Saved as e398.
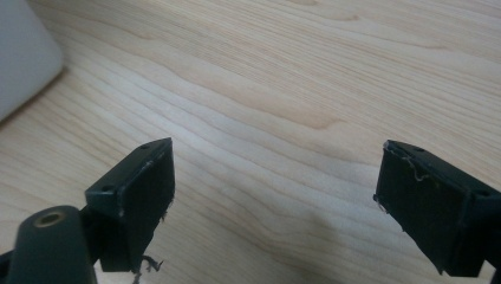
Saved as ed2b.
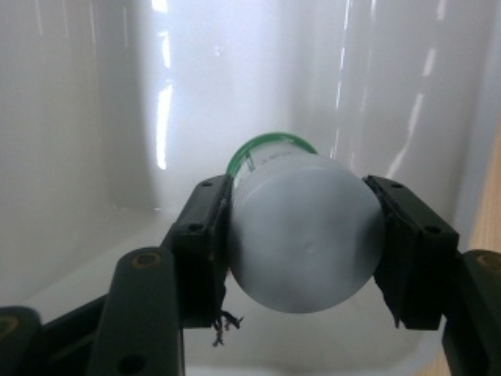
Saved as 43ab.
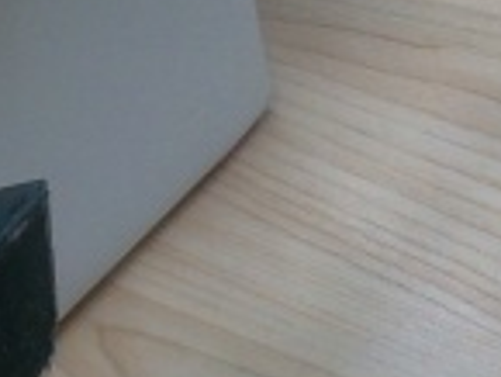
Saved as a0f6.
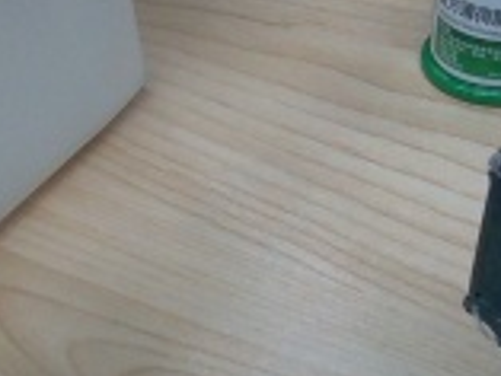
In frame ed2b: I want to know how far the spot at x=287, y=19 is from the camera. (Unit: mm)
Approximately 202 mm.
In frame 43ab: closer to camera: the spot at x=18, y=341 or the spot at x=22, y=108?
The spot at x=18, y=341.
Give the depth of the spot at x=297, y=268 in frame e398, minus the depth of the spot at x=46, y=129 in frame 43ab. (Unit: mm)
-41 mm.
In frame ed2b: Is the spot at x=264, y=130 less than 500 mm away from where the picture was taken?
Yes.
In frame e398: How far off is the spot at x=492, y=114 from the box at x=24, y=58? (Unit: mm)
Approximately 271 mm.
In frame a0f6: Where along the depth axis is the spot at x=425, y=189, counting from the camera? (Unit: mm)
Approximately 181 mm.
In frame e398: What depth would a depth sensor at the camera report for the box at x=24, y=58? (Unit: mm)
Approximately 131 mm.
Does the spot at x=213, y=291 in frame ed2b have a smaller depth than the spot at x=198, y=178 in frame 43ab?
Yes.
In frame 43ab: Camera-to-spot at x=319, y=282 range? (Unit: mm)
Approximately 175 mm.
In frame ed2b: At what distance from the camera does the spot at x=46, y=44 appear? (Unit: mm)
Approximately 196 mm.
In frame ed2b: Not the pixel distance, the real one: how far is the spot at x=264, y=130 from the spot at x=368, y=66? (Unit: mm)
Approximately 77 mm.
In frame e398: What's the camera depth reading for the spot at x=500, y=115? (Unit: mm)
Approximately 161 mm.
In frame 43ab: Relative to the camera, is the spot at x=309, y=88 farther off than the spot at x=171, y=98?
Yes.
